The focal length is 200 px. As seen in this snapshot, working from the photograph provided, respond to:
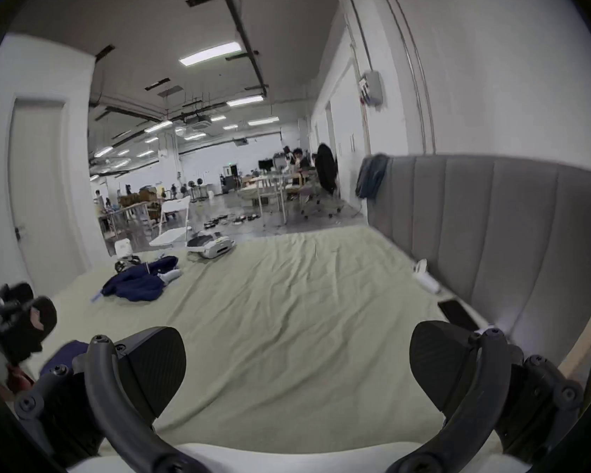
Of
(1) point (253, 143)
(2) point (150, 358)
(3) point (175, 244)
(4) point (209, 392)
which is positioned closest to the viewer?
(2) point (150, 358)

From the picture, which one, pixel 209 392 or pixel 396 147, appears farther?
pixel 396 147

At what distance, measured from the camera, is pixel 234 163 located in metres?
5.696

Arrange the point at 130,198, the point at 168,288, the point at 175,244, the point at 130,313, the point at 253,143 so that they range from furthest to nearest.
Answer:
the point at 253,143 → the point at 130,198 → the point at 175,244 → the point at 168,288 → the point at 130,313

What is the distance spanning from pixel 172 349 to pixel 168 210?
90.10 inches

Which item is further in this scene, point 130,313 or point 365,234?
point 365,234

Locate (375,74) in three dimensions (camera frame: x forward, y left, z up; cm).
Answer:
(154.4, -85.3, 170.5)

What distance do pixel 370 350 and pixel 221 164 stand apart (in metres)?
6.367

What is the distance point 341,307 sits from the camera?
497 millimetres

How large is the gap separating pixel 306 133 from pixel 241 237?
4296mm

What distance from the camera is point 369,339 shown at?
0.380 meters

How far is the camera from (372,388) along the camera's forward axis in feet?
0.884

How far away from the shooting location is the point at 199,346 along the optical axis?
0.406m

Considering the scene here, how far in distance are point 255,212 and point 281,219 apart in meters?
1.060

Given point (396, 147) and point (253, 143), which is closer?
point (396, 147)

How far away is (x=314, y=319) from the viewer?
47.4cm

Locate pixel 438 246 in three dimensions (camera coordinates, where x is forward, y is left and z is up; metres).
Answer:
(0.494, -0.424, -0.034)

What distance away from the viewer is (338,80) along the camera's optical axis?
286.0cm

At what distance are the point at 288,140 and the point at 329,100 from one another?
6.688 feet

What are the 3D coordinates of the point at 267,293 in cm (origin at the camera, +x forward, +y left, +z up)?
(60.5, 8.9, -17.9)

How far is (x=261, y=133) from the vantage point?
17.937 ft

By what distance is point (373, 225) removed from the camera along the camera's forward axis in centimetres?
102.1

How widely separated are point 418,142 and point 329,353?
1868 millimetres
